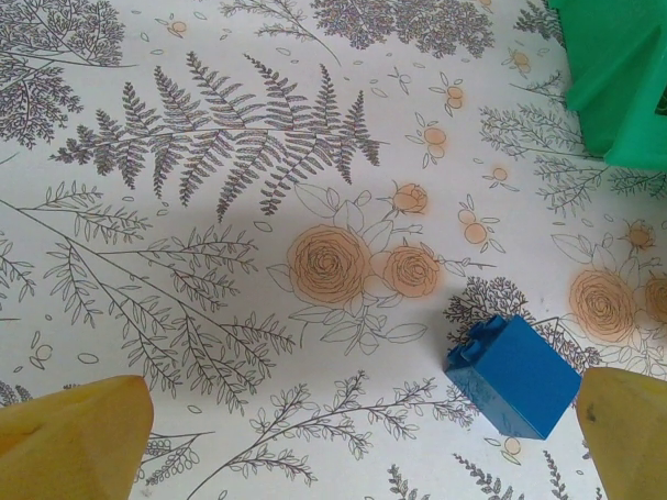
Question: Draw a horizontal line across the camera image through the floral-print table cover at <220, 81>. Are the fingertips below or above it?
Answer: Below

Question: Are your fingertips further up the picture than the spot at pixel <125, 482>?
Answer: Yes

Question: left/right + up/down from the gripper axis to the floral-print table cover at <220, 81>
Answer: 7.6 cm to the left, then 4.7 cm up

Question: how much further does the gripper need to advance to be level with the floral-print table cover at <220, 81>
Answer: Approximately 17.5 cm

